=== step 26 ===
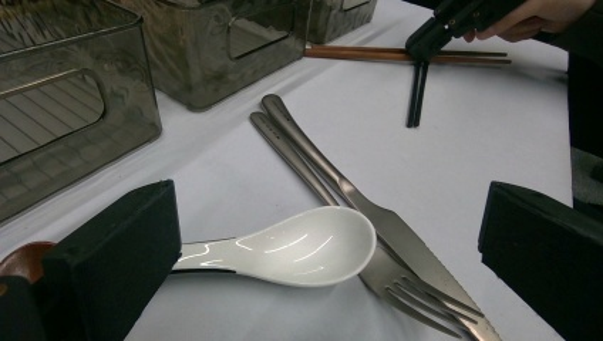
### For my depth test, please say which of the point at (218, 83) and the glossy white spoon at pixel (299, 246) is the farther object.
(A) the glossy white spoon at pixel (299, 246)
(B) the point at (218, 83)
B

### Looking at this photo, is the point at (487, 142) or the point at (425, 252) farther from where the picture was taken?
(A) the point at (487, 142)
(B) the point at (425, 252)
A

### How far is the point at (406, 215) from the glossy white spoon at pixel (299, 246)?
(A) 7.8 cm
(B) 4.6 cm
A

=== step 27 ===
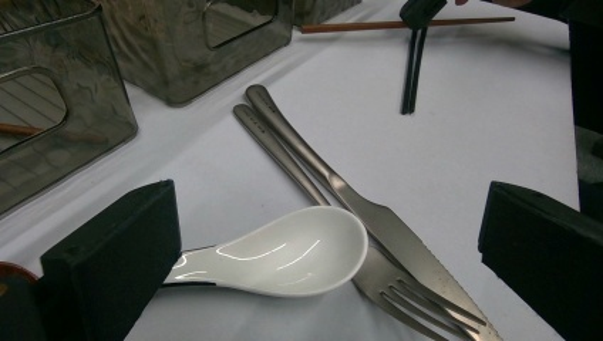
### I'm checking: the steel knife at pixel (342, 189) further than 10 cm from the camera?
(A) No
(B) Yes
B

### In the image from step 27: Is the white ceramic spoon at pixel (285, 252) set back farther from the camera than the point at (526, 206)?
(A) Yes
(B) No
A

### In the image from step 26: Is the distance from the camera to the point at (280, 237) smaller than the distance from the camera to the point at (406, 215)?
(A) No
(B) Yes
B

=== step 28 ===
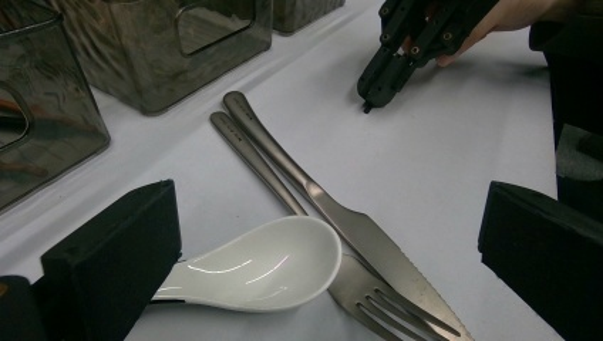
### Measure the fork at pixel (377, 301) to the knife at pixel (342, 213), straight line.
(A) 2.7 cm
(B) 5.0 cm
B

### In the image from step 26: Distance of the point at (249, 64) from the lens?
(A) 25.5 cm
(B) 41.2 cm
A

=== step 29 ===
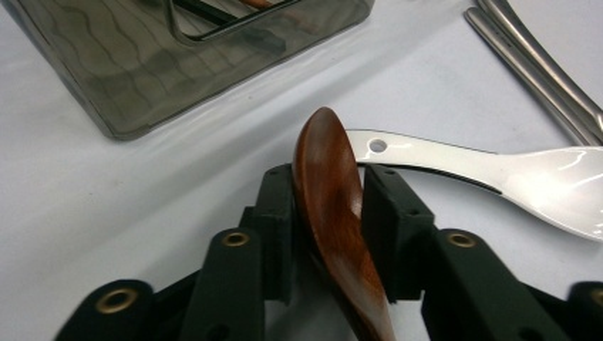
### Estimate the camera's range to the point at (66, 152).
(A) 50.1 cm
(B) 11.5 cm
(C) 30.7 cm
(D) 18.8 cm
B

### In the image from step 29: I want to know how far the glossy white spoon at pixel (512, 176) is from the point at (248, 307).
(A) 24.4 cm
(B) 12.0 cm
B

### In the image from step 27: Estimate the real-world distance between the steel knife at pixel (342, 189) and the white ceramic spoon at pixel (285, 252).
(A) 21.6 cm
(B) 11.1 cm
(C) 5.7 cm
C

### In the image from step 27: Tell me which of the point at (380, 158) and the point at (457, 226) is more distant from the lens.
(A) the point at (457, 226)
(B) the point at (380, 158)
B

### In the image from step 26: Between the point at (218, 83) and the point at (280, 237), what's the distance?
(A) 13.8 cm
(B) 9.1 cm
A

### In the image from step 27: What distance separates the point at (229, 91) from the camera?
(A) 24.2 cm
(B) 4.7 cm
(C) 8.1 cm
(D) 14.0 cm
A

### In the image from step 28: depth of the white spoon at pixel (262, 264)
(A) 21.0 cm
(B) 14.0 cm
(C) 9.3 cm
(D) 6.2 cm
B

